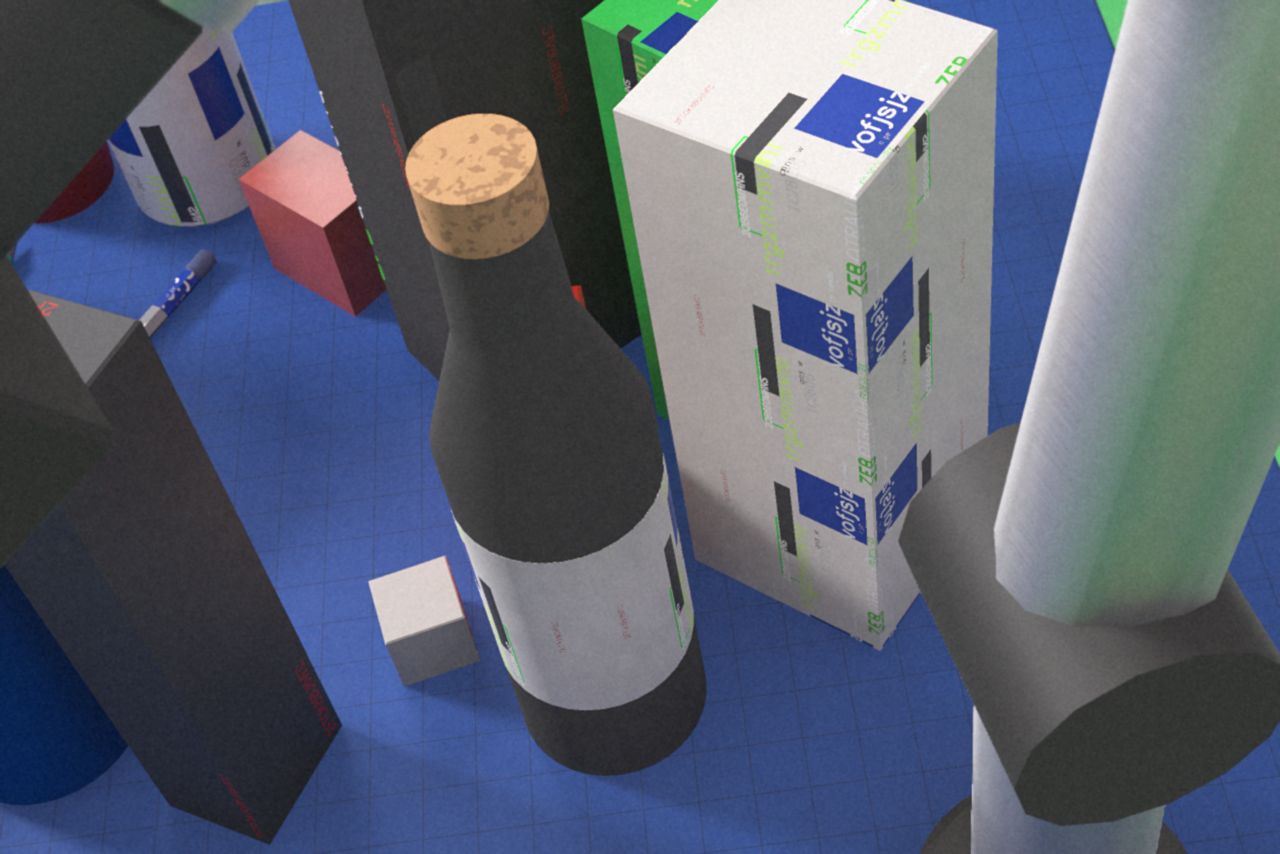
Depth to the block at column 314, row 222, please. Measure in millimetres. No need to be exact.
679 millimetres
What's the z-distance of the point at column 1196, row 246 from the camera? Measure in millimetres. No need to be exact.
281 millimetres
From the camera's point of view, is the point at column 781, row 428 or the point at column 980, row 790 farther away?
the point at column 781, row 428
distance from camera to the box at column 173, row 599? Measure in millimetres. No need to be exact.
489 millimetres
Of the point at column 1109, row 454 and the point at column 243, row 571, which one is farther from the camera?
the point at column 243, row 571
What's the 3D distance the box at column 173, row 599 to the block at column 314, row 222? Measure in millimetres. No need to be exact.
225 millimetres
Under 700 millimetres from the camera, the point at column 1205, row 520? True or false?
true
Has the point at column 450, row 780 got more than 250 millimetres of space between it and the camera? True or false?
true
